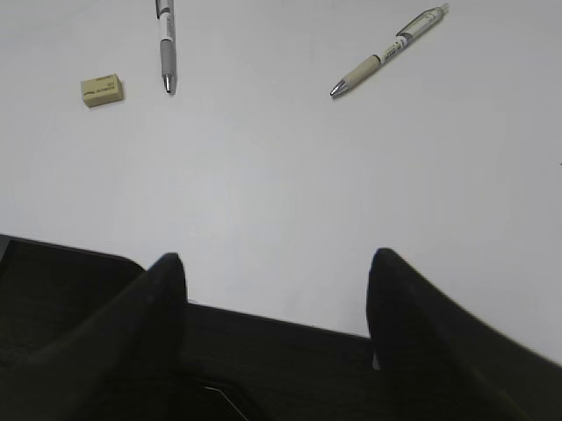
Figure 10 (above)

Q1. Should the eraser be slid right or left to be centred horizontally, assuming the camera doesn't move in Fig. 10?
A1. Right.

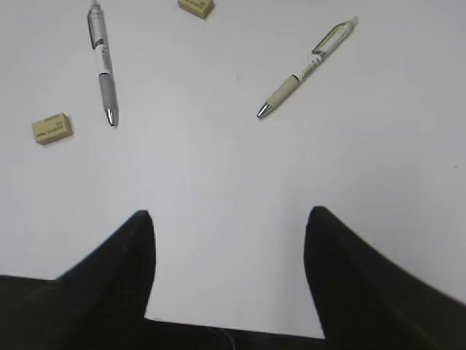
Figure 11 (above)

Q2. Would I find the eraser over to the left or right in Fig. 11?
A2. Left.

